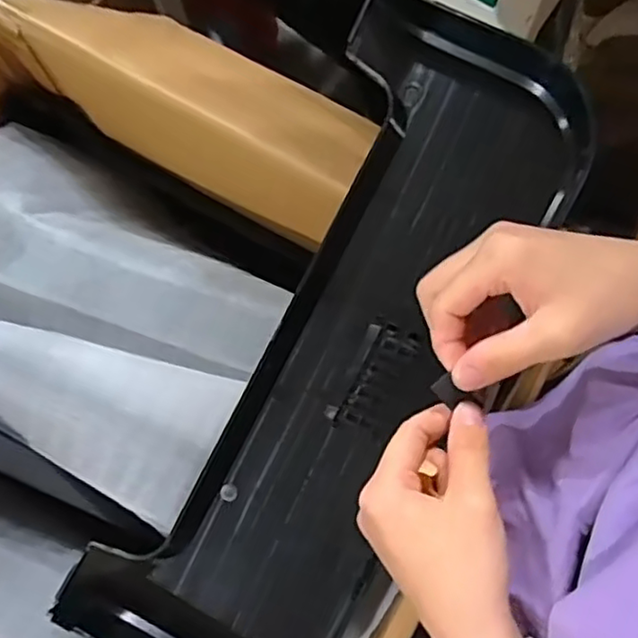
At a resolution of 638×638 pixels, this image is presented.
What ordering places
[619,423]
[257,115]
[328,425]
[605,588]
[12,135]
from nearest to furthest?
1. [605,588]
2. [619,423]
3. [328,425]
4. [257,115]
5. [12,135]

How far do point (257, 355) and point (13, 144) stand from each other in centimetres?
30.3

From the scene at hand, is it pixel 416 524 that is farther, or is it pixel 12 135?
pixel 12 135

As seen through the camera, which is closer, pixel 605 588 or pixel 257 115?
pixel 605 588

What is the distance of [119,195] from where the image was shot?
630mm

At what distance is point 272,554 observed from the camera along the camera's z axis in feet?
1.536

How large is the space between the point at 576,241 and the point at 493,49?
0.678ft

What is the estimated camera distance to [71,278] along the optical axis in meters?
0.528

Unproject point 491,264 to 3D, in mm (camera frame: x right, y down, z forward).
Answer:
(81, -25, 308)

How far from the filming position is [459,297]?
1.064ft

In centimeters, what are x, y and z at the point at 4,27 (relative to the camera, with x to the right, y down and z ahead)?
(-25.1, -23.2, 55.0)

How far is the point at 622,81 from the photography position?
137.4 cm

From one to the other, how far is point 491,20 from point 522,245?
401 mm

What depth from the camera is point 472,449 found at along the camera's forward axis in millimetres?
319

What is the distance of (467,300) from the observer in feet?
1.062

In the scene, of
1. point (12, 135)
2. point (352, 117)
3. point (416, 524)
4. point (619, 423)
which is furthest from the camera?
point (352, 117)

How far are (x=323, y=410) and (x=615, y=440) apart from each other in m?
0.205

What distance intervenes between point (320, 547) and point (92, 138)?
44.3 cm

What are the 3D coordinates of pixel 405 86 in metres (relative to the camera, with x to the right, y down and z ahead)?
(0.063, -0.166, 0.481)

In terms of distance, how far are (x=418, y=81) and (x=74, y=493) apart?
1.306 feet

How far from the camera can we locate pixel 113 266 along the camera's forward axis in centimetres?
52.6

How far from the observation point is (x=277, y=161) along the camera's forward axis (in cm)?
50.4

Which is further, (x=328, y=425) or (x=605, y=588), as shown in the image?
(x=328, y=425)
